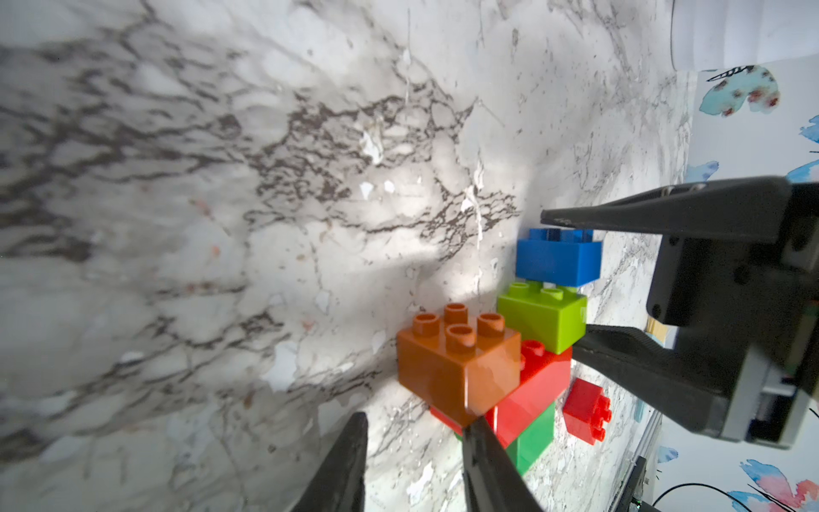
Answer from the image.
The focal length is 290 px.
Quick check: width of the blue brick at pixel 559,257, in inches?
Answer:
The blue brick at pixel 559,257: about 1.0 inches.
Depth-wise, which is further back, the orange brick at pixel 459,356 or the lime green brick at pixel 541,312?
Answer:
The lime green brick, I'd say.
Need depth of the blue brick at pixel 559,257 from the camera. Answer in inches.
Answer:
Looks like 5.1 inches.
